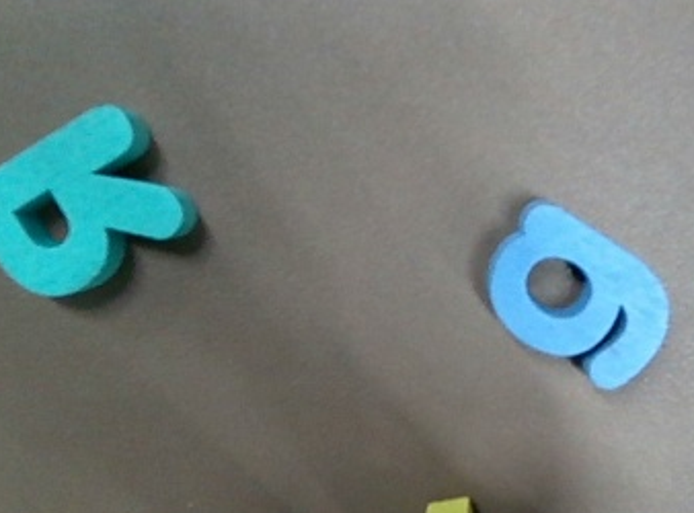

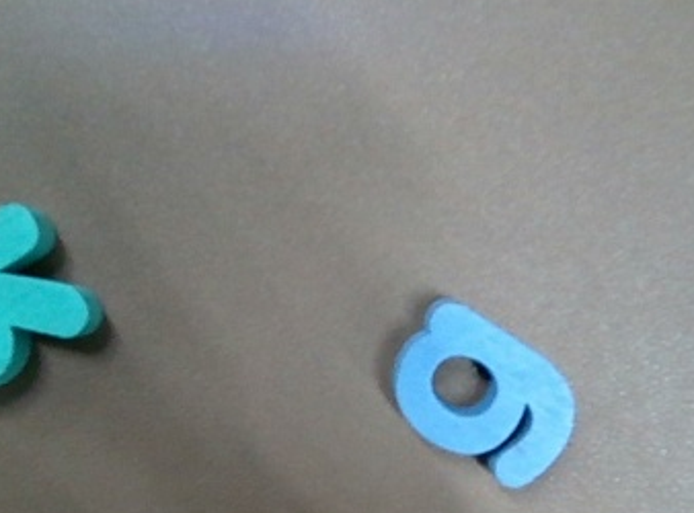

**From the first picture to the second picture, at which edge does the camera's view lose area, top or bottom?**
Bottom.

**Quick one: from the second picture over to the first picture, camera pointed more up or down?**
Down.

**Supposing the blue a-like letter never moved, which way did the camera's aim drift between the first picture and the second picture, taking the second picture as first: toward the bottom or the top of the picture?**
The bottom.

